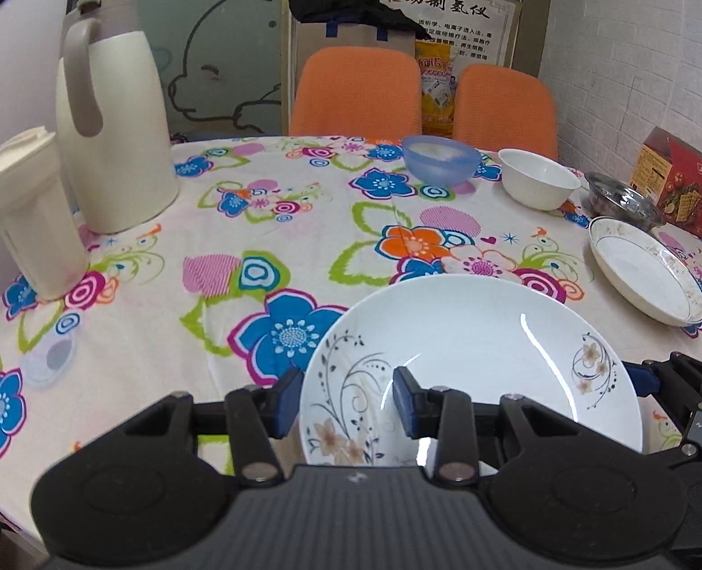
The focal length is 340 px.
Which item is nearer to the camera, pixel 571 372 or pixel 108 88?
pixel 571 372

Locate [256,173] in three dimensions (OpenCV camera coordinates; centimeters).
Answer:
(-12.1, -14.3, 40.3)

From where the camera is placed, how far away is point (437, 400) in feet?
0.348

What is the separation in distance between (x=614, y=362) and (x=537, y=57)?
1.535 metres

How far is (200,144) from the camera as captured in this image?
1.633ft

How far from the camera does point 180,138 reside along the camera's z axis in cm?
128.2

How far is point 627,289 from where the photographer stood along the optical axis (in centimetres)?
22.4

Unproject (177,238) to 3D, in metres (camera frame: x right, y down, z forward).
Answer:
(-0.167, -0.045, 0.291)

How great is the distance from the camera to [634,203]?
0.362 meters

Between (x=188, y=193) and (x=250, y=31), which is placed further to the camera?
(x=250, y=31)

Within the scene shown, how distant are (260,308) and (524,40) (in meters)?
1.544

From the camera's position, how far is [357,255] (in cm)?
28.0

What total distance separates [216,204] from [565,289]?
0.361m

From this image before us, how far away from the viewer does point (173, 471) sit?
0.176ft

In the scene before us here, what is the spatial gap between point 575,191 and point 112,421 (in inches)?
24.57

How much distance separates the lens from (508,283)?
7.49 inches

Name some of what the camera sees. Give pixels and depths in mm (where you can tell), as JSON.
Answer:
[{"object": "matt printed cloth tablecloth", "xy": [223, 245], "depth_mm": 283}, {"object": "translucent blue plastic bowl", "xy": [441, 159]}, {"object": "shiny metal bowl", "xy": [625, 202]}]

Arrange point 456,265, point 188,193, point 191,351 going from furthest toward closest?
point 188,193, point 456,265, point 191,351
